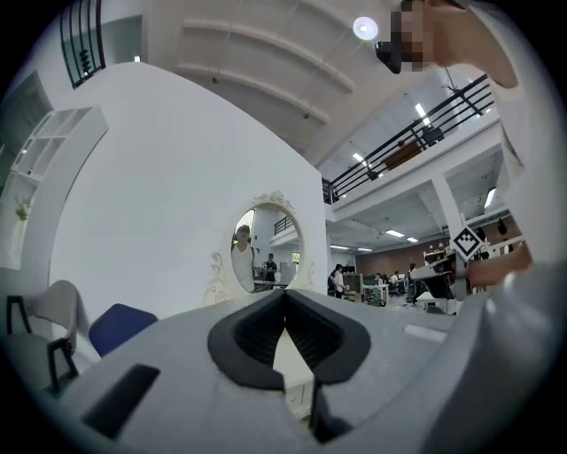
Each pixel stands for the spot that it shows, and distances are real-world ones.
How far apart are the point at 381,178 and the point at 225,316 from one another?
3.186 m

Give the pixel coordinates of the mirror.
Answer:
[265, 258]

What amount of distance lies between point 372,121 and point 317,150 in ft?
7.635

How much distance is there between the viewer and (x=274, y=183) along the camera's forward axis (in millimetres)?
929

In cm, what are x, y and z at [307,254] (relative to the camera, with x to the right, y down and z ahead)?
(16.1, 20.8, 87.9)

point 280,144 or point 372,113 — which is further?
point 372,113

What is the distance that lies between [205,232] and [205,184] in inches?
11.36

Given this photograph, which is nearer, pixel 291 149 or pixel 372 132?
pixel 291 149

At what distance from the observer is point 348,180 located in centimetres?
367.6

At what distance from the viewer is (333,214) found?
3.491 metres

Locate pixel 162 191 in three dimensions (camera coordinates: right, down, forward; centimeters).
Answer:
(-68.0, -18.0, 58.6)

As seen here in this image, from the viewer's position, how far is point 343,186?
3609mm

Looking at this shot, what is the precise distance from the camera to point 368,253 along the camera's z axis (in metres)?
6.474

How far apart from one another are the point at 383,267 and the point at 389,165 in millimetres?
5623

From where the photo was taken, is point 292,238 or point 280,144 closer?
point 292,238

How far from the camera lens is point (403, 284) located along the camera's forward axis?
183.85 inches

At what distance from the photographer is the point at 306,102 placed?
12.074 feet

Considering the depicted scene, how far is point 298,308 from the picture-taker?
8.8cm
